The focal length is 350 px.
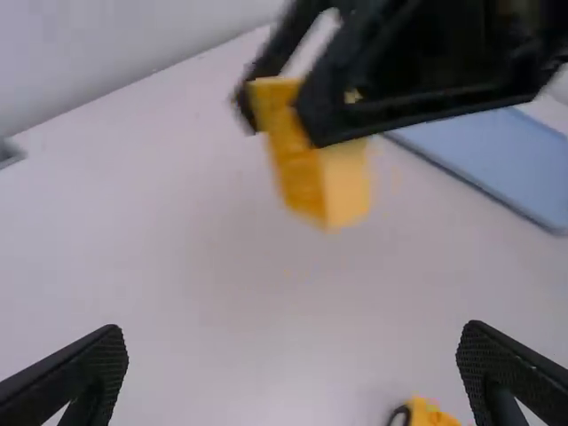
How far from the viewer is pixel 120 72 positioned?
41.6 cm

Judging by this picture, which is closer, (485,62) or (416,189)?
(485,62)

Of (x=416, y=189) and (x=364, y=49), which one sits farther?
(x=416, y=189)

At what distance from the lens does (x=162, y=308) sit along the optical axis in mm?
260

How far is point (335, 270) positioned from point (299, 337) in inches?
2.96

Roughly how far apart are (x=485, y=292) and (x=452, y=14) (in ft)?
1.070

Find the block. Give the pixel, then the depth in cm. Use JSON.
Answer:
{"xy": [342, 182], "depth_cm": 10.2}

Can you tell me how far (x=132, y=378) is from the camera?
22.7 cm

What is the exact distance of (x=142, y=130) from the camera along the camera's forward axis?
14.65 inches

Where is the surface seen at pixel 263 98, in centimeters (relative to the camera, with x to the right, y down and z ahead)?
(-0.9, -3.7, 11.0)

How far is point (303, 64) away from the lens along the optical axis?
1.762ft

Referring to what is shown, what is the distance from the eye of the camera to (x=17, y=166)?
306 mm

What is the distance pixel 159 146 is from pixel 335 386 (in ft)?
0.933

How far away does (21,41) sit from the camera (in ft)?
1.020

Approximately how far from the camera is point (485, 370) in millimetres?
83

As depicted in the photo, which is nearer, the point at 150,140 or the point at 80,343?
the point at 80,343

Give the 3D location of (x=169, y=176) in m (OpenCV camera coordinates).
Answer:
(-0.120, -0.040, 0.342)

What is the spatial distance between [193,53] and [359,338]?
1.492 ft
